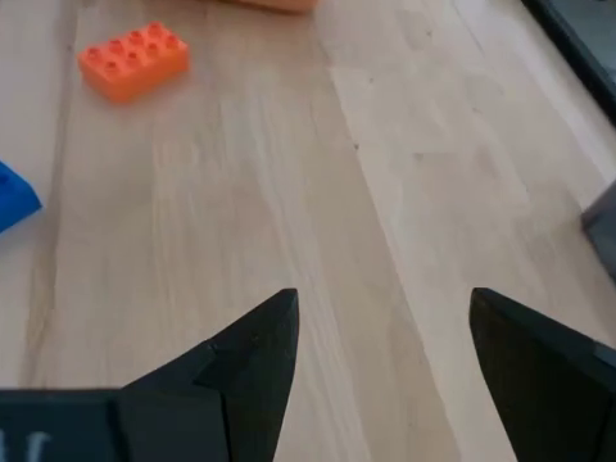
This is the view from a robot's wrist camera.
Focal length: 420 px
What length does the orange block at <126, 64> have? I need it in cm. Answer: 6.6 cm
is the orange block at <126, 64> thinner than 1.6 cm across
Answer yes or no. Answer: No
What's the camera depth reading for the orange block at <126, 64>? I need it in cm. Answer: 26.8 cm
